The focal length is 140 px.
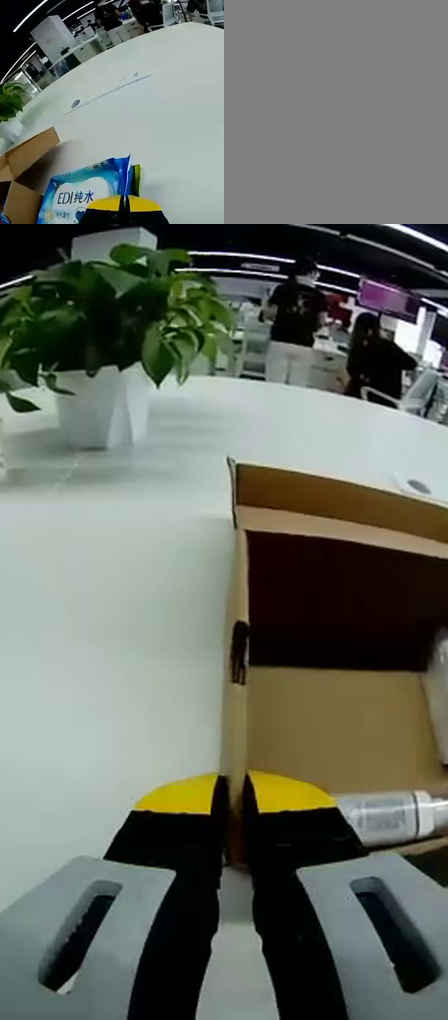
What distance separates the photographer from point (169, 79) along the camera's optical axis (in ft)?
1.028

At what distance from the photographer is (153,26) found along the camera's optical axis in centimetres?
199.5

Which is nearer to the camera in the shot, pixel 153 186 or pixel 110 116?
pixel 153 186

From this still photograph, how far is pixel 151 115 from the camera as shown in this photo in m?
0.261

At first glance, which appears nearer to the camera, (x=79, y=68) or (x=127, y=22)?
(x=79, y=68)

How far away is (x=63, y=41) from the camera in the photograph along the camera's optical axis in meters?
4.697

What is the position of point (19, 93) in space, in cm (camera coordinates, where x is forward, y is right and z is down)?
(58.1, -45.6, -10.4)

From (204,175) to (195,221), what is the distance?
60mm

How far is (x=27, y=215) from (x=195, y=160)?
0.263m

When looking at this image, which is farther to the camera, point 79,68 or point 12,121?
point 79,68

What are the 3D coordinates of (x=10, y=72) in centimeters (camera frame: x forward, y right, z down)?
(506.3, -470.3, -201.2)

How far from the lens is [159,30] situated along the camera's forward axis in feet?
2.491

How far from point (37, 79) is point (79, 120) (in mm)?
6153

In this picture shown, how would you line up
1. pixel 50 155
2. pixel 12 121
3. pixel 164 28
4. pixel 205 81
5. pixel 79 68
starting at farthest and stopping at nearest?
pixel 79 68 → pixel 164 28 → pixel 12 121 → pixel 50 155 → pixel 205 81

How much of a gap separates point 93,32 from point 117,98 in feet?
17.676

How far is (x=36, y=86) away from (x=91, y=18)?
148.00 inches

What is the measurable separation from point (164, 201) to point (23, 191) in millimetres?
208

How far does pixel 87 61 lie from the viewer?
0.963 meters

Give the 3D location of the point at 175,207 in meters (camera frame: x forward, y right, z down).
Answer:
(0.125, 0.074, 0.112)

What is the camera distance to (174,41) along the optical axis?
0.503 m

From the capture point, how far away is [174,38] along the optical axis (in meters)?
0.528

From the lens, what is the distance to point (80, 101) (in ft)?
1.569

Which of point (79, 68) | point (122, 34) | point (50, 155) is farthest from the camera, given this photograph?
point (122, 34)
